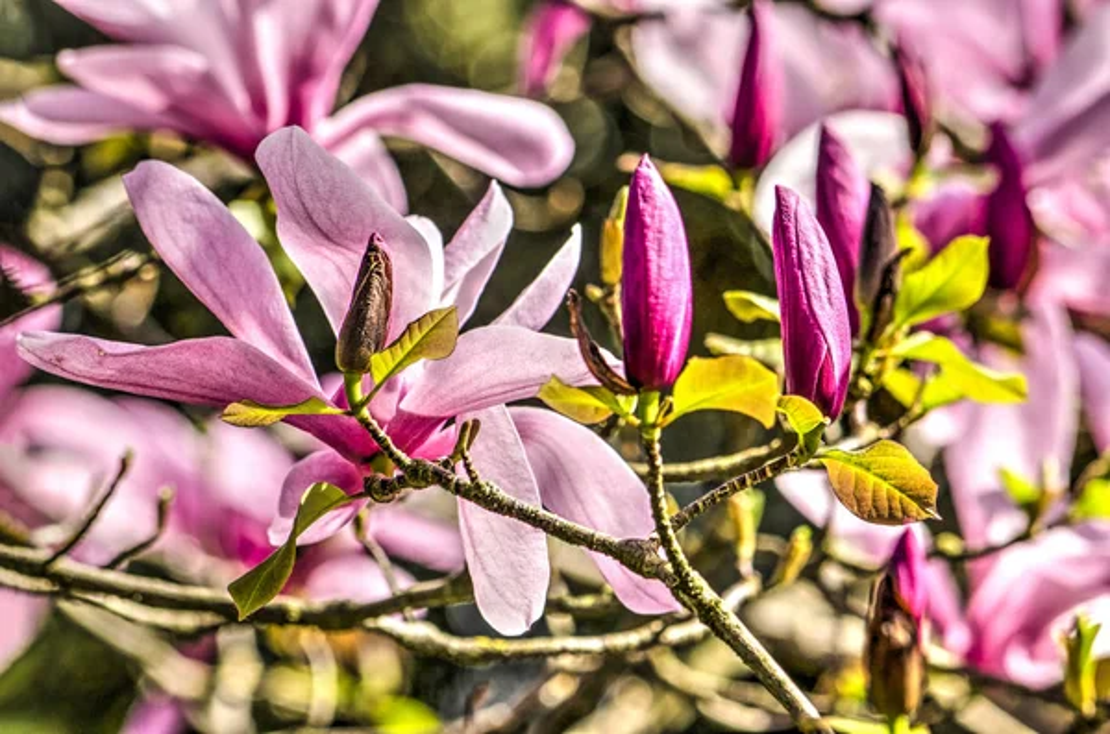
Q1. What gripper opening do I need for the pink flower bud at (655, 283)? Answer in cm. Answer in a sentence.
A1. I'd estimate 1.5 centimeters.

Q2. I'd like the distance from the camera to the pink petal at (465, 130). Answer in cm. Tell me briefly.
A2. Somewhere near 66.6 centimeters.

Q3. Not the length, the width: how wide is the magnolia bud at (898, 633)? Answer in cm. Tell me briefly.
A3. Something like 1.4 centimeters.

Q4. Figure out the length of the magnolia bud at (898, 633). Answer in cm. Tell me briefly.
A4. About 4.9 centimeters, I think.

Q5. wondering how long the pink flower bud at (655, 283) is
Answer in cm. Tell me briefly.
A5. 5.2 centimeters.

